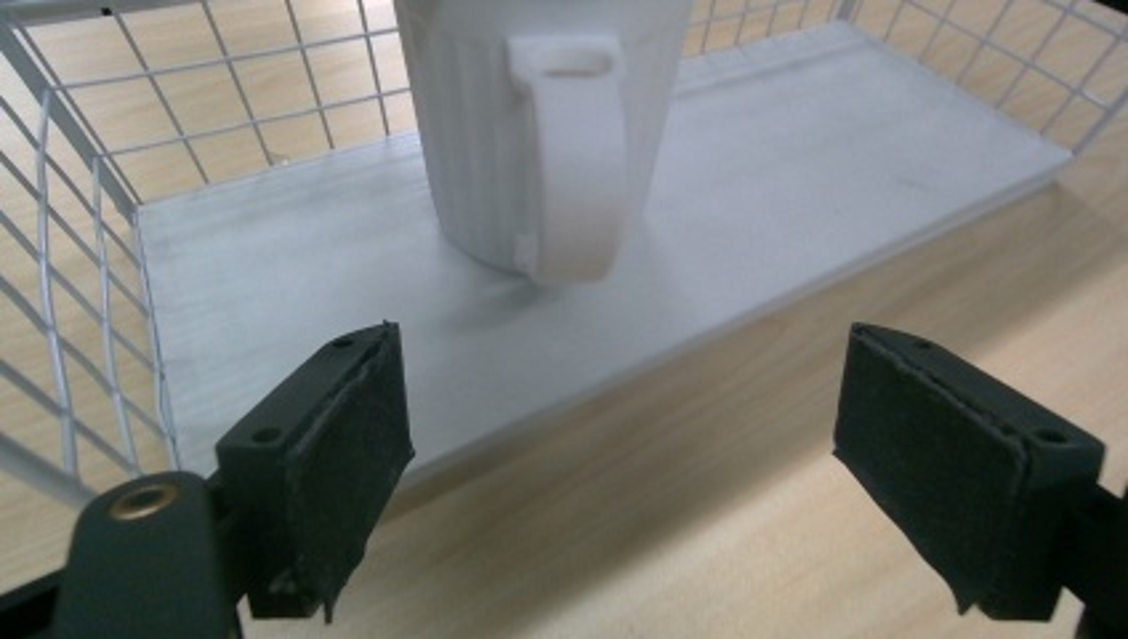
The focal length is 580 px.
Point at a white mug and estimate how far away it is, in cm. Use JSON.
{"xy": [541, 73], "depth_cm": 13.3}
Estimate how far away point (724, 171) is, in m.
0.25
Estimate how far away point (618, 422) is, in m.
0.19
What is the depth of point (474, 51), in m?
0.14
